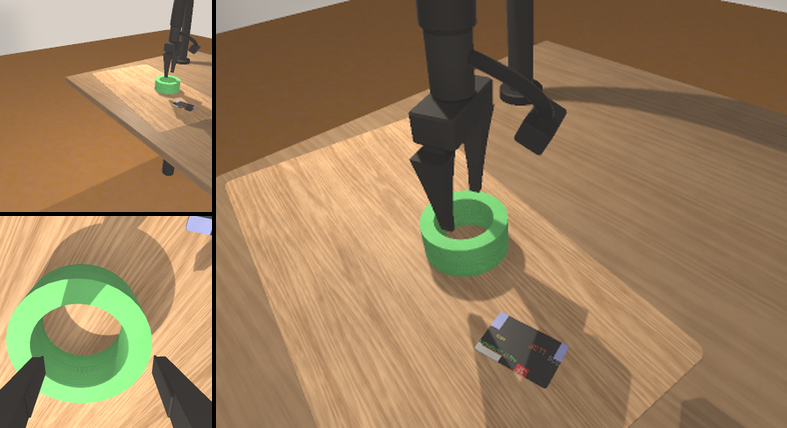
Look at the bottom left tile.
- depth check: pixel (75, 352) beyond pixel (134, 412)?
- No
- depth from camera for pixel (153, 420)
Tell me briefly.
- The camera depth at pixel (153, 420) is 10.9 inches.
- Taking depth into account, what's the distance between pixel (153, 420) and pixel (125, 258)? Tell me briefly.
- Going straight from pixel (153, 420) to pixel (125, 258) covers 7.9 inches.
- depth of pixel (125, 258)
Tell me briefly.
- The camera depth at pixel (125, 258) is 7.5 inches.
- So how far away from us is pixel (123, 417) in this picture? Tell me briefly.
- Pixel (123, 417) appears at a camera distance of 10.7 inches.
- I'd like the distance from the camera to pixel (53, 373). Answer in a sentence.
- From the viewpoint of this photo, pixel (53, 373) is 7.4 inches away.
